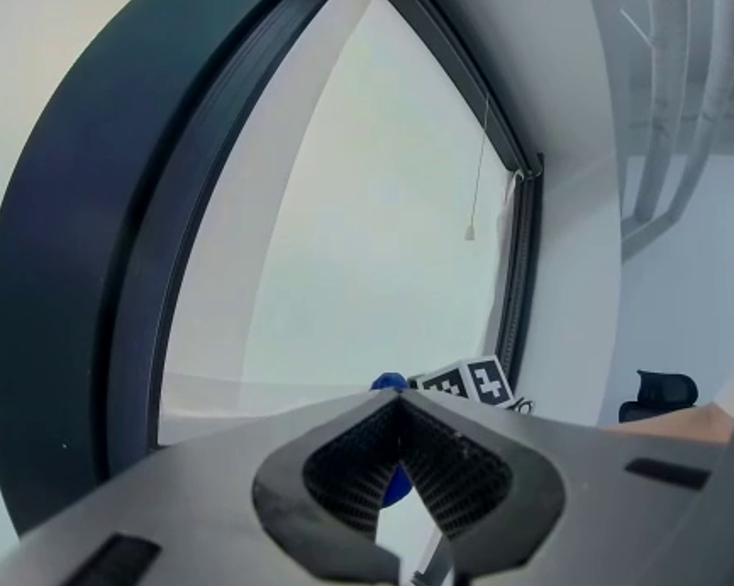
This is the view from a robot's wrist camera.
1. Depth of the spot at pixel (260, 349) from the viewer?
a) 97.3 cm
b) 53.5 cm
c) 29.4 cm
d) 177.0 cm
c) 29.4 cm
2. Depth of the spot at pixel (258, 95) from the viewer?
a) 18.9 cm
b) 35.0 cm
a) 18.9 cm
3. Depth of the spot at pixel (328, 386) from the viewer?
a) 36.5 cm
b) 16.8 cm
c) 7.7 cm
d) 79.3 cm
a) 36.5 cm
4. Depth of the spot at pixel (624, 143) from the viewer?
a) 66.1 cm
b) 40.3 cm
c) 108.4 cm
a) 66.1 cm
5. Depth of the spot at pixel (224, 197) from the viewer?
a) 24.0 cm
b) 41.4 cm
a) 24.0 cm
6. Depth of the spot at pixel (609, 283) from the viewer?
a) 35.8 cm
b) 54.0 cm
b) 54.0 cm
